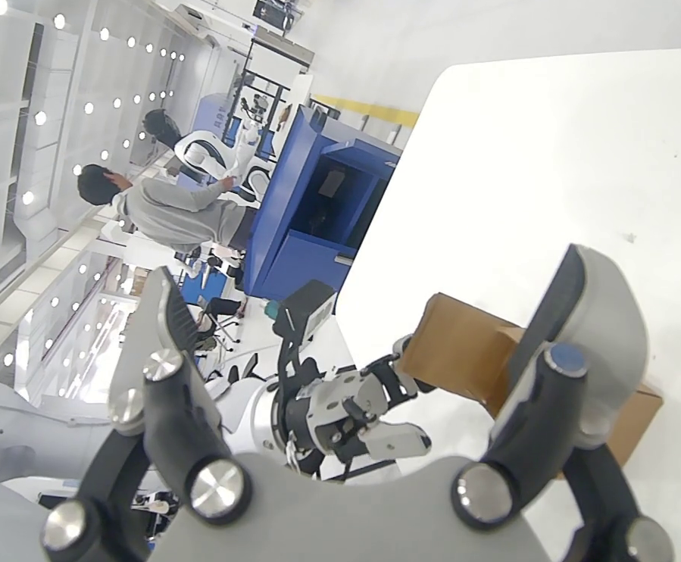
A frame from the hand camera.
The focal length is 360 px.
<question>What's the range from the camera to the spot at (39,67)?
(A) 852.7 centimeters
(B) 443.4 centimeters</question>
<answer>B</answer>
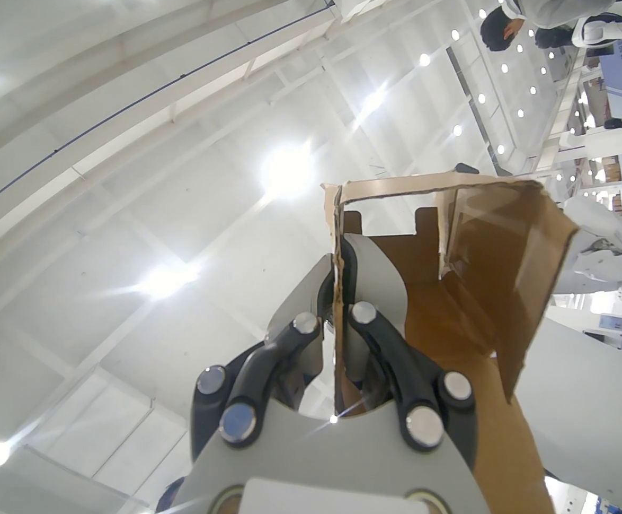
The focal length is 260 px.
<question>What's the range from the camera to the spot at (417,40)?
(A) 435.7 centimeters
(B) 306.3 centimeters
(C) 215.4 centimeters
(D) 151.5 centimeters</question>
<answer>A</answer>
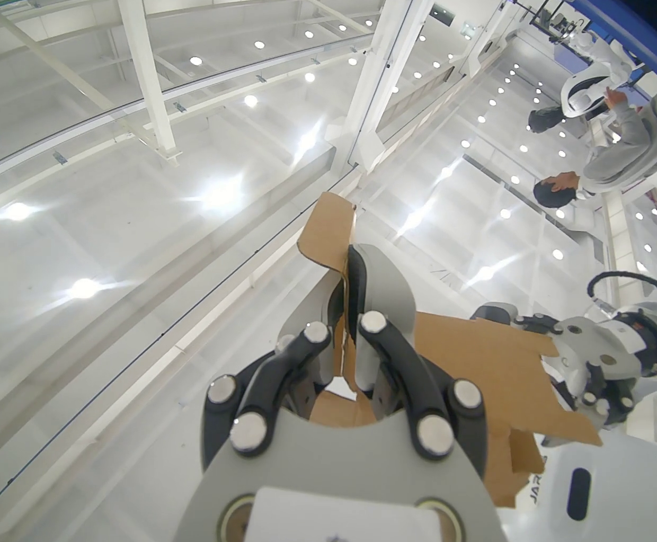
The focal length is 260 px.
<question>What's the range from the camera to the spot at (367,335)?
(A) 17.3 centimeters
(B) 8.3 centimeters</question>
<answer>B</answer>
